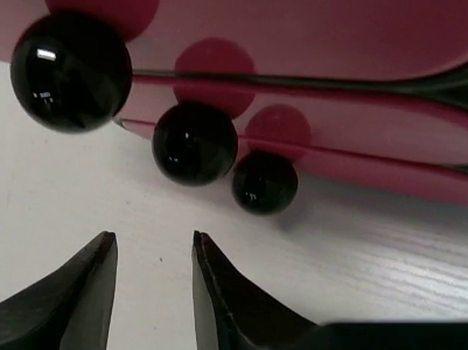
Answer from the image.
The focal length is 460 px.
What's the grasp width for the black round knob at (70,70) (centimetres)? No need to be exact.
3 centimetres

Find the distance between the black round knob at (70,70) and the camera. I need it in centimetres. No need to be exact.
11 centimetres

